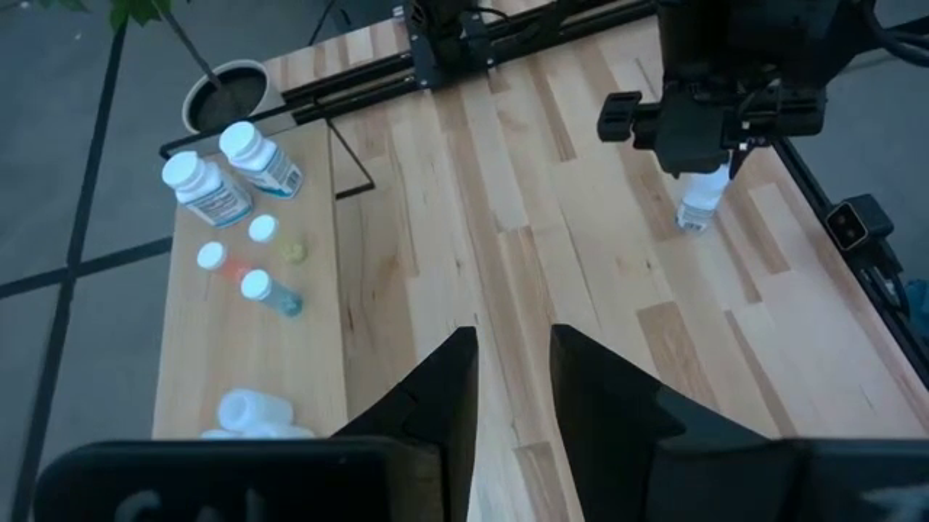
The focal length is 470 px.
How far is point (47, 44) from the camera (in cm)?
261.4
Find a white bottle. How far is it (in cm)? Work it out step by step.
Location: (256, 157)
Endpoints: (246, 177), (275, 145)
Span in pixels = sqrt((275 - 246)^2 + (177 - 145)^2) = 43 px
Actual span: about 4.5 cm
Distance = focal length * actual span / span in pixels = 470 * 4.5 / 43 = 49.2 cm
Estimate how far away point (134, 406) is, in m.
1.514
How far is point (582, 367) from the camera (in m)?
0.083
